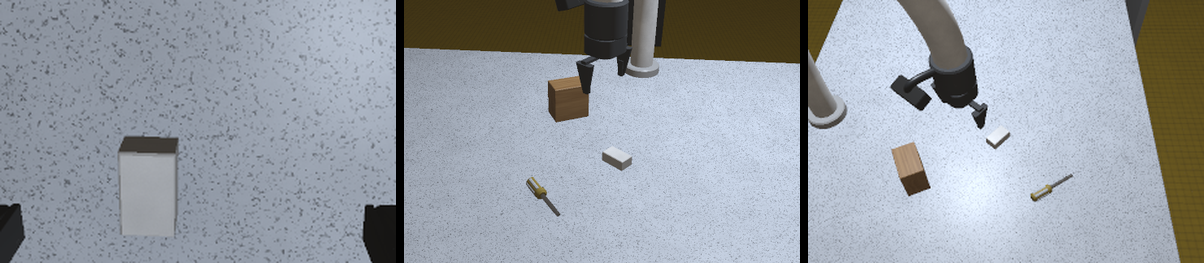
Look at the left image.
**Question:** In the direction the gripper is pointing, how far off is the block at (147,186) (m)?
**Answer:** 0.109m.

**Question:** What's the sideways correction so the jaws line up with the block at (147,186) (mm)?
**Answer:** From here, 31mm to the left.

